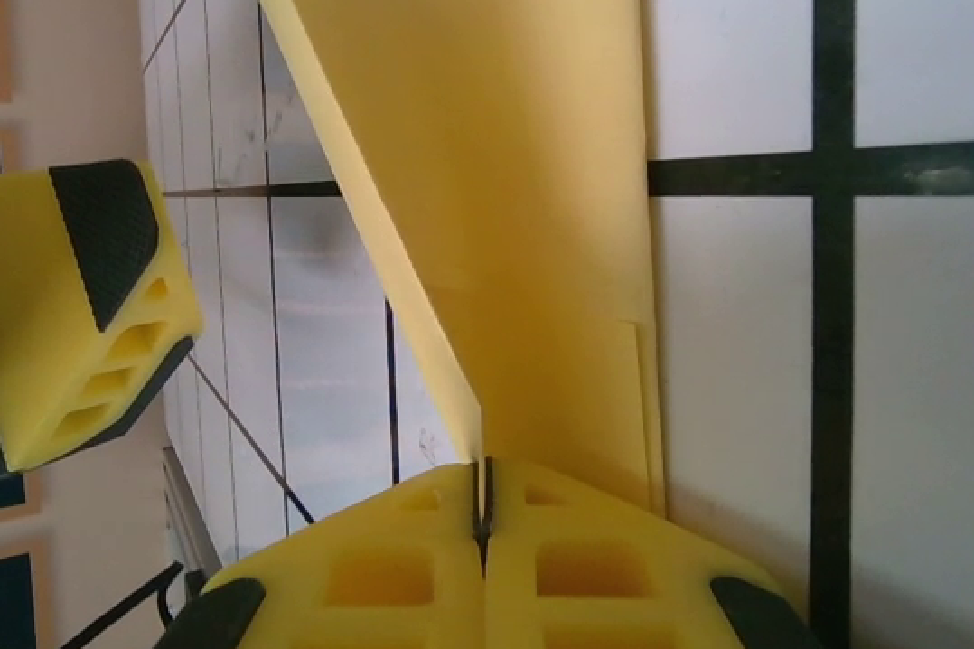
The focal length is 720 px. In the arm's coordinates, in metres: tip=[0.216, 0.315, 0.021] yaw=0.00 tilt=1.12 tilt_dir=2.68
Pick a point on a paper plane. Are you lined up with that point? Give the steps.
Paper plane: at (479, 87)
Where the gripper would land if lowered straight down: (559, 484)
Offset right in the image: about -0.005 m
Offset up in the image: about 0.055 m
Image right, in the arm's axes = (cos(yaw), sin(yaw)) = (cos(0.00), sin(0.00)) = (1.000, 0.000)
Image up, in the arm's axes = (-sin(yaw), cos(yaw)) = (0.000, 1.000)
Move = offset right * image right + offset up * image up = -0.005 * (1.000, 0.000) + 0.055 * (0.000, 1.000) = (-0.005, 0.055) m
New position = tip + move = (0.216, 0.315) + (-0.005, 0.055) = (0.211, 0.370) m
Length of the move = sqrt((-0.005)^2 + 0.055^2) = 0.055 m
Lined up (within 0.02 m)? 0.055 >= 0.02, so no
